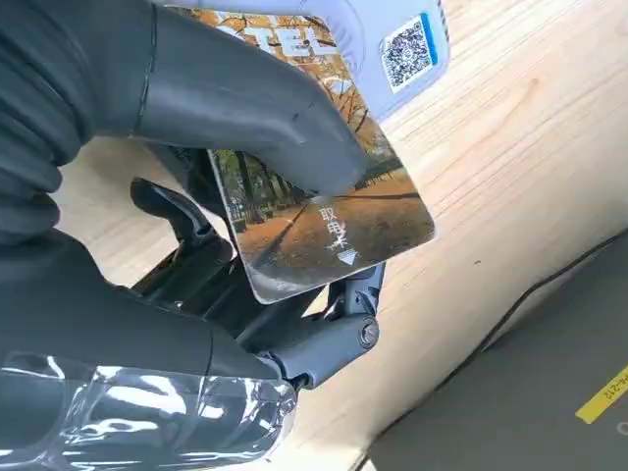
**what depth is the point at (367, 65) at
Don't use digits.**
One hundred seventy-six millimetres

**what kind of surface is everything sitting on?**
it looks like a light wood-grain tabletop.

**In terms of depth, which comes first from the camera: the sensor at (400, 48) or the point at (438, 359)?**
The sensor at (400, 48)

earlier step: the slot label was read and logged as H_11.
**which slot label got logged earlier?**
the slot label logged earlier was H_11.

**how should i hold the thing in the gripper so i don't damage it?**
pinch it gently by its flat faces and avoid bending it.

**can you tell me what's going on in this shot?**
a dark robotic hand is holding a card printed with an autumn tree scene over a light wood-grain surface. behind it there's a pale plastic-looking object with a qr code sticker, and a dark grey object with a yellow label sits off to the right.

